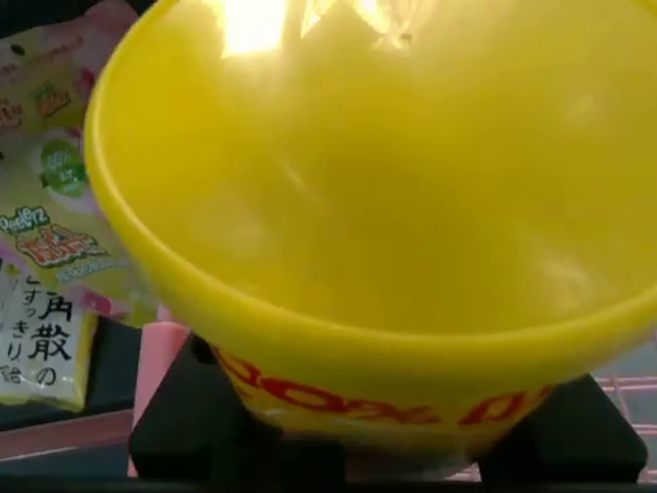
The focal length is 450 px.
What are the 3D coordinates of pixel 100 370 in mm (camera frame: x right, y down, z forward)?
(-211, 115, 409)

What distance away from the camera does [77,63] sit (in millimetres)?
302

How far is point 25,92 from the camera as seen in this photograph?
12.25 inches

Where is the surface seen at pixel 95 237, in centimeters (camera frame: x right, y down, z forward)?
(-14.8, -0.6, 28.1)

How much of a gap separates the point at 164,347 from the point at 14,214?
0.702 ft

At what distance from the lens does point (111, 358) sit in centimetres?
40.9

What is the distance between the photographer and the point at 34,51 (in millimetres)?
296

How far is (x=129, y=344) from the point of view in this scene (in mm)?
410

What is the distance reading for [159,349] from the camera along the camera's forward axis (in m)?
0.14

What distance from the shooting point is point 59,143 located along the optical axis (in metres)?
0.25

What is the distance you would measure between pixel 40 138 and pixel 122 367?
0.23 m

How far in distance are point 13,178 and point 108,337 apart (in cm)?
19.6

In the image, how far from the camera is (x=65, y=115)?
32.1 centimetres

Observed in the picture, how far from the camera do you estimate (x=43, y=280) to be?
338mm

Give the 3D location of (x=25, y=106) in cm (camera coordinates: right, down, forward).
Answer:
(-21.8, -10.1, 31.6)

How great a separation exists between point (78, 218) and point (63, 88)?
0.11 metres
